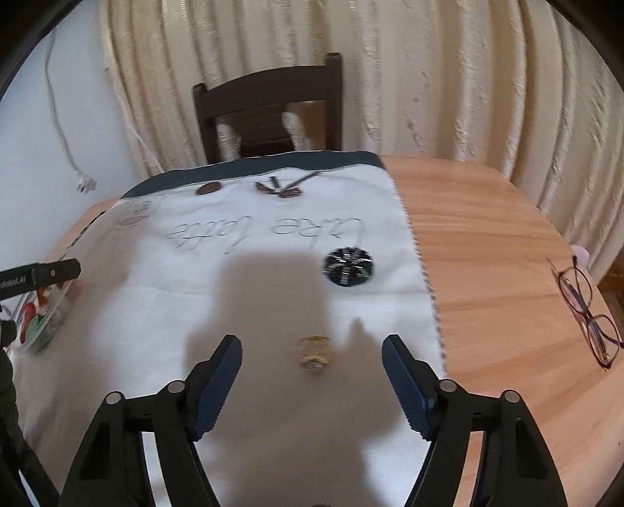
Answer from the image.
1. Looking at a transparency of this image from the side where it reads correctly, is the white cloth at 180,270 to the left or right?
left
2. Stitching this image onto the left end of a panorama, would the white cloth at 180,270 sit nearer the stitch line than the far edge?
no
